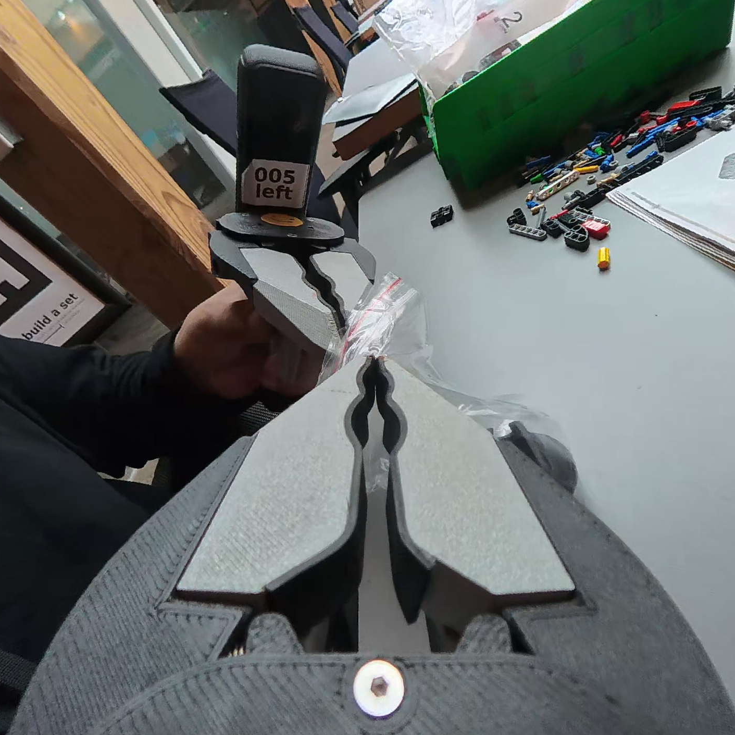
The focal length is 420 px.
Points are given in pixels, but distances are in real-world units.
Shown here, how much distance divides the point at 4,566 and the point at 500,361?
0.32 metres

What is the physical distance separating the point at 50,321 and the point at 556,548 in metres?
0.74

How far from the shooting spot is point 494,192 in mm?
478

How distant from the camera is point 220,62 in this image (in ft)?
17.54

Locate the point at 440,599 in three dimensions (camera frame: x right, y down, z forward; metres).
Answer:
(0.012, 0.039, 0.067)

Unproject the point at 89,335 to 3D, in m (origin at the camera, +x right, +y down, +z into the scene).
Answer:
(-0.411, -0.043, 0.640)

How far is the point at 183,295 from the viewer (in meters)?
0.91

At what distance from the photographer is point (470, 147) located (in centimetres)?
47.4

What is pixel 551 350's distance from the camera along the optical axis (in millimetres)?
279

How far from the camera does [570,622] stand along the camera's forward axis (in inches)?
2.25

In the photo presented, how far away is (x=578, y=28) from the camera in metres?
0.41

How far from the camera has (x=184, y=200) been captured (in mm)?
927

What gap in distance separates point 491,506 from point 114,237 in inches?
37.40

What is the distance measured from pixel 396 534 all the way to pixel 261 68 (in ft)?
0.78

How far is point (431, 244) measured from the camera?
1.559 ft

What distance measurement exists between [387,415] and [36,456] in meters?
0.29

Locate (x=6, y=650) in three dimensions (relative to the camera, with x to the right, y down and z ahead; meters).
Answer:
(-0.181, 0.143, 0.204)

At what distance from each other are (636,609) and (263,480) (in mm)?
67
